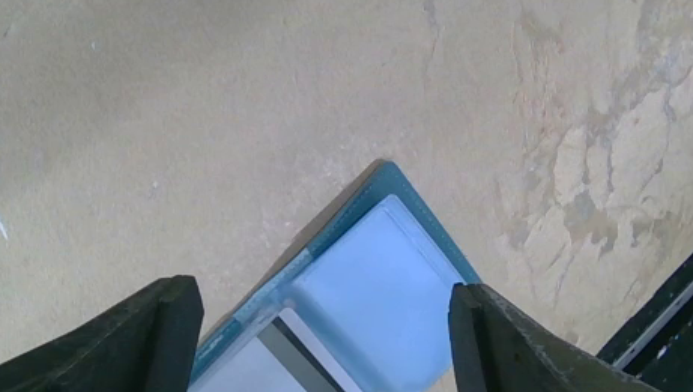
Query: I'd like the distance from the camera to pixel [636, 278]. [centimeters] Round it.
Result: ~40 centimeters.
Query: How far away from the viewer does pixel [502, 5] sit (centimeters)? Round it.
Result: ~33 centimeters.
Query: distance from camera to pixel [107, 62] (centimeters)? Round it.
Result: ~25 centimeters.
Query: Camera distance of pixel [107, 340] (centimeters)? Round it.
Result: ~10 centimeters.
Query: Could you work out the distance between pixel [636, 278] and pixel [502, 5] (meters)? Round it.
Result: ~0.20 meters.
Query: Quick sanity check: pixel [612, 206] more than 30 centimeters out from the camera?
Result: Yes.
